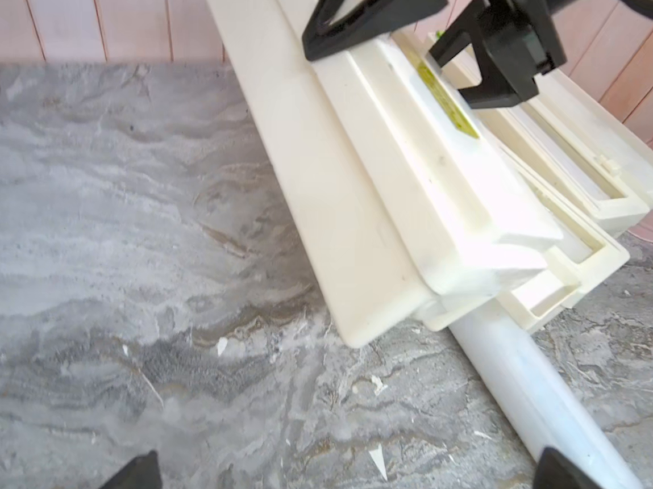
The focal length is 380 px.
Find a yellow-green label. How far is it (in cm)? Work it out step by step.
Pixel: (428, 78)
Endpoints: (418, 64), (471, 136)
Size in the image = sqrt((471 - 418)^2 + (136 - 64)^2) = 89 px
Real size: about 4.4 cm
Distance = focal length * real size / size in the image = 380 * 4.4 / 89 = 18.8 cm
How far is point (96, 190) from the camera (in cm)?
33.0
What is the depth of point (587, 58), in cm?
65.8
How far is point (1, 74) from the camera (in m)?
0.394
